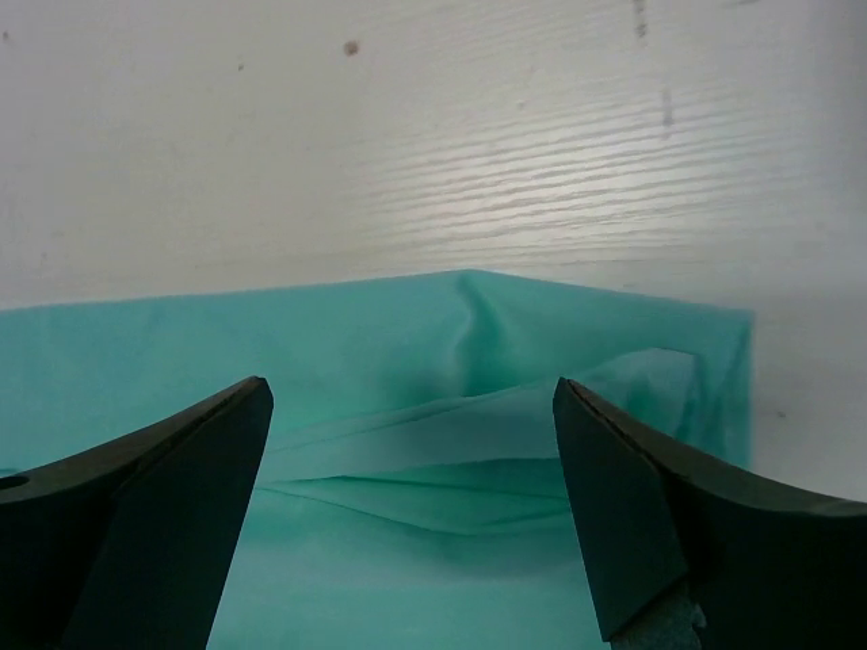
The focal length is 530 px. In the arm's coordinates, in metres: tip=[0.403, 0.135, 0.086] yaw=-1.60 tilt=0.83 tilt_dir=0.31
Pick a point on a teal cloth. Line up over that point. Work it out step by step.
Teal cloth: pixel (408, 524)
Going straight down, the gripper lands at: (480, 355)
Error right in the image ≈ -0.032 m
Error up in the image ≈ -0.080 m
Image right, in the arm's axes = (cos(yaw), sin(yaw)) = (cos(-1.60), sin(-1.60)) = (-0.029, -1.000)
Image up, in the arm's axes = (-sin(yaw), cos(yaw)) = (1.000, -0.029)
Move = error right × image right + error up × image up = -0.032 × (-0.029, -1.000) + (-0.080) × (1.000, -0.029) = (-0.079, 0.034) m
Target = tip + move = (0.403, 0.135) + (-0.079, 0.034) = (0.324, 0.169) m
Length of the move = √((-0.079)² + 0.034²) = 0.086 m
Lined up before moving (within 0.02 m)? 0.086 ≥ 0.02, so no
